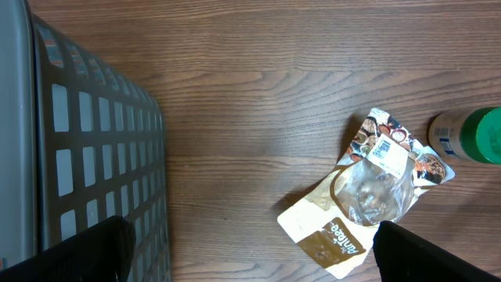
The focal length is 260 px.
Question: From the camera's view, to catch the bottle at 465,129 before it topples sideways into the white label at 388,156, put the support on its left or right side?
Answer: Left.

Question: Which vertical edge of the frame is not the closest one to the bottle at 465,129, right or left?
Answer: Left.

Question: Would packing the white label at 388,156 away shrink the tally of items right of the gripper in the camera's view?
Answer: Yes.

